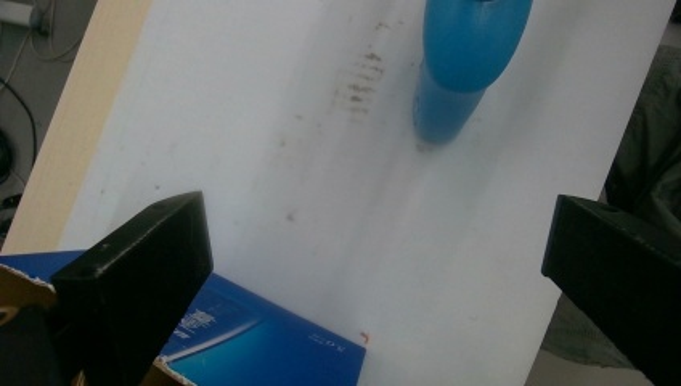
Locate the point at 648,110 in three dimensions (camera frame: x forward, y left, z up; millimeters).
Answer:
(424, -377, 102)

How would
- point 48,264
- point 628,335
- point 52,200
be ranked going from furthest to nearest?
point 52,200 → point 48,264 → point 628,335

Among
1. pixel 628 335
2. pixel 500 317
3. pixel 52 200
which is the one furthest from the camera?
pixel 52 200

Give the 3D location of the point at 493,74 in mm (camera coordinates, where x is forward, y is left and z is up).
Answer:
(184, -81, 63)

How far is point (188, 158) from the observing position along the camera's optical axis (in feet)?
1.239

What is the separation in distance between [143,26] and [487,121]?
391 millimetres

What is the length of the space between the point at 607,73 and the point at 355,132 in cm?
23.4

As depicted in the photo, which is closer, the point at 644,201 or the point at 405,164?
the point at 405,164

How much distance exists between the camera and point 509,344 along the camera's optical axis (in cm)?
31.2

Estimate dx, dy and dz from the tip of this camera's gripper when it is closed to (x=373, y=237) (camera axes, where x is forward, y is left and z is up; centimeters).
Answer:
(22.5, -2.2, -3.5)

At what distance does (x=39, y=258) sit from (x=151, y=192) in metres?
0.149

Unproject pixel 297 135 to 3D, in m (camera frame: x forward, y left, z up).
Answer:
(0.358, 0.044, 0.059)

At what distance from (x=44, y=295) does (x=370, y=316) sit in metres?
0.267

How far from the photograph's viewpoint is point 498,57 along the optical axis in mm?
176

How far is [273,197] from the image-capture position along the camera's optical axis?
358 mm

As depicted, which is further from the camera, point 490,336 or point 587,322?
point 587,322

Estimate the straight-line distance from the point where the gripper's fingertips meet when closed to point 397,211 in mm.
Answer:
227

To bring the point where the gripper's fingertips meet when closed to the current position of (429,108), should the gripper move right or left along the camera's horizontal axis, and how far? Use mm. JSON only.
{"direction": "right", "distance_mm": 53}

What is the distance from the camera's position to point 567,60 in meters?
0.319

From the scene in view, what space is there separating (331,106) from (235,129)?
106 mm

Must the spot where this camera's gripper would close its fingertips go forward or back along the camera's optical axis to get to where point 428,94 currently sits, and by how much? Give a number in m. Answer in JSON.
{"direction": "forward", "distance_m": 0.113}

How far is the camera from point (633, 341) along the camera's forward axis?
6.9 cm

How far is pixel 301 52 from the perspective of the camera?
1.190ft

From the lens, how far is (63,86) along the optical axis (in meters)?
1.243

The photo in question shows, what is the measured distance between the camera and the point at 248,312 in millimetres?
303

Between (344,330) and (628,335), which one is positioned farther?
(344,330)

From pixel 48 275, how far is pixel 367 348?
25.8cm
